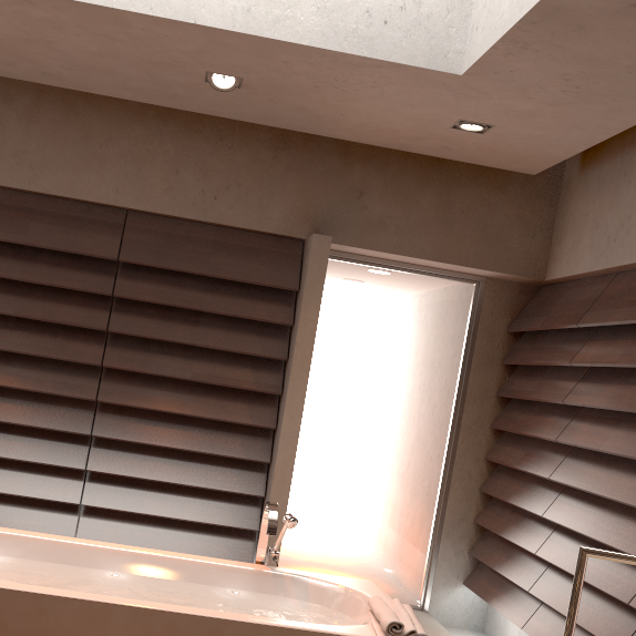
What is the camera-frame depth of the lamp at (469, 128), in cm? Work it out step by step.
Edges: (454, 123), (488, 130)
Physical size parallel to the image plane ≈ 16.1 cm
Size in the image = √((488 - 454)² + (130 - 123)²) = 35 px
Focal length ≈ 980 px
Depth = focal length · physical size / size in the image = 980 · 16.1 / 35 = 450.8 cm
